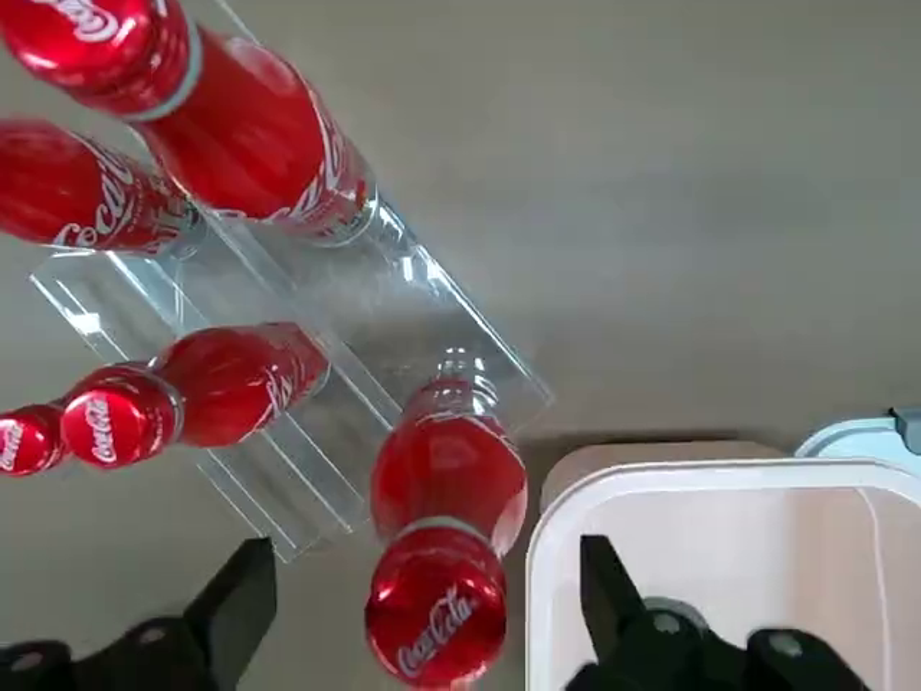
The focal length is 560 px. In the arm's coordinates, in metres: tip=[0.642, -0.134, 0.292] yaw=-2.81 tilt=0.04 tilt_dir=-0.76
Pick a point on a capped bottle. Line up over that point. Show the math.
Capped bottle: at (448, 577)
Going straight down, the gripper lands at: (431, 543)
Gap right in the image ≈ 0.008 m
Gap up in the image ≈ 0.013 m (measured in the arm's xy plane; from this camera angle, the point appears below the landing spot)
Image right, in the arm's axes = (cos(yaw), sin(yaw)) = (cos(-2.81), sin(-2.81)) = (-0.946, -0.326)
Image up, in the arm's axes = (-sin(yaw), cos(yaw)) = (0.326, -0.946)
Move = gap right × image right + gap up × image up = 0.008 × (-0.946, -0.326) + 0.013 × (0.326, -0.946) = (-0.003, -0.015) m
Target = tip + move = (0.642, -0.134) + (-0.003, -0.015) = (0.639, -0.149) m
Distance to move = √((-0.003)² + (-0.015)²) = 0.015 m
Already lined up (within 0.02 m)? 0.015 < 0.02, so yes
